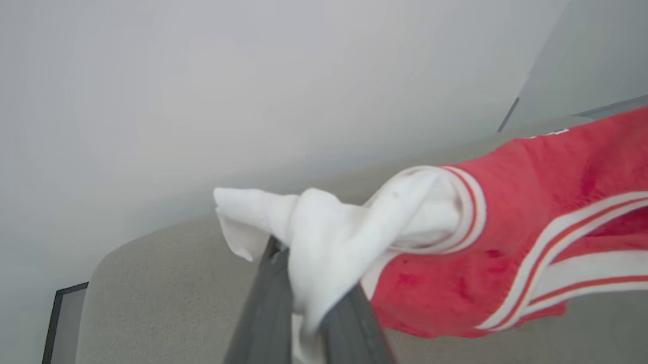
Query: What is the distance between the camera and the point at 182,166? In mm, please. Just the number.
Result: 574
Query: Depth order question: does the point at 7,122 come after the point at 443,11 going away from the camera? (yes/no)
Result: no
Query: From the camera, how far is the point at 156,215? In mm, please. Just the number.
Result: 604
